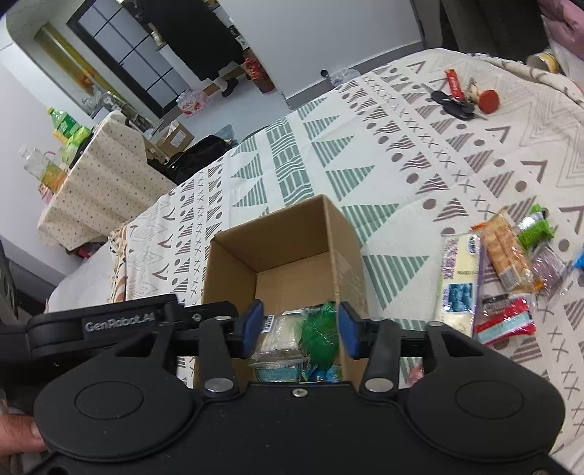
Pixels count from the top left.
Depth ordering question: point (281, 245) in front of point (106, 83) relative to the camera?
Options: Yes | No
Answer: Yes
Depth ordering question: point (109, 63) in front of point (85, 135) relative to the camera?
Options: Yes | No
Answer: No
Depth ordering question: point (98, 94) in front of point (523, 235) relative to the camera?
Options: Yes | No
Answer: No
